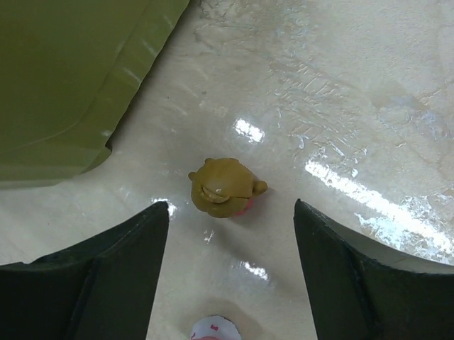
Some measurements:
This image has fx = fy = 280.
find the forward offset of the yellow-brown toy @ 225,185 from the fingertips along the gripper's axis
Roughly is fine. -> 1 cm
